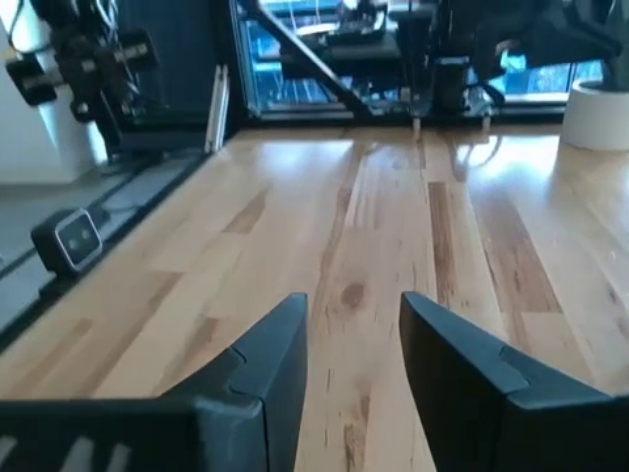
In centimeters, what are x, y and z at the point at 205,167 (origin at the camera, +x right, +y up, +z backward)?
(-15.6, 9.8, -60.6)

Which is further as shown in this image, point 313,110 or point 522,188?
point 313,110

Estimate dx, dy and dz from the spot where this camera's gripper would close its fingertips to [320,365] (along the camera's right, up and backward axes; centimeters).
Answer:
(-0.7, -6.5, -16.8)

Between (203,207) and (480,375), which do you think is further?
(203,207)

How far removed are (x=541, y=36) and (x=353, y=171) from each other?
258 millimetres

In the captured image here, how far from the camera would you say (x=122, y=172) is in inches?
116.75

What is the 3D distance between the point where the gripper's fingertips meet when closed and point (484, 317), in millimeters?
227

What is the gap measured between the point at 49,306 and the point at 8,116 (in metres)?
3.024

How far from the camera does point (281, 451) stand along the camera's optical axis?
0.226ft

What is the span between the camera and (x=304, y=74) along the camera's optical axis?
67.7 centimetres

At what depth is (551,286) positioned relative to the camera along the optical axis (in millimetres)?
326

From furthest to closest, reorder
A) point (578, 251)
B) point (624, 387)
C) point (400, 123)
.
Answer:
1. point (400, 123)
2. point (578, 251)
3. point (624, 387)

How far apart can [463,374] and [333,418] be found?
0.191 meters

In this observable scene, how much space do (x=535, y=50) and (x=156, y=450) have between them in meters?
0.558

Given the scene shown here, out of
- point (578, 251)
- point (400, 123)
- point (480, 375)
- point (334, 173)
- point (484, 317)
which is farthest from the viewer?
point (400, 123)

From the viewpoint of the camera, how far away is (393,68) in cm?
75.4

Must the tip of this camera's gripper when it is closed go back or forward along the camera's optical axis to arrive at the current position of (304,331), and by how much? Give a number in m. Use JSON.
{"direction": "back", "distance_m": 0.021}

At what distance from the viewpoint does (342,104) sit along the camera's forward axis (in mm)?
751

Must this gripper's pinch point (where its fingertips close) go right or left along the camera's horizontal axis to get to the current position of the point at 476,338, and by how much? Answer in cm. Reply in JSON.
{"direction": "right", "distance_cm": 1.9}

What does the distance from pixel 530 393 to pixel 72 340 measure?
0.336m

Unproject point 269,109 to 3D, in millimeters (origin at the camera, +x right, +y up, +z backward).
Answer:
(-82, 228, -768)

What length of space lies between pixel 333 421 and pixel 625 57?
1.754 feet

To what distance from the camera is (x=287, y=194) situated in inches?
19.90

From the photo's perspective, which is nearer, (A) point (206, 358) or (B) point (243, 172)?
(A) point (206, 358)

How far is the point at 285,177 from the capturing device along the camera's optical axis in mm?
550

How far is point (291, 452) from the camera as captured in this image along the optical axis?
0.080 meters

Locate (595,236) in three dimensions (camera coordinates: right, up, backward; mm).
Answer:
(253, -1, -379)
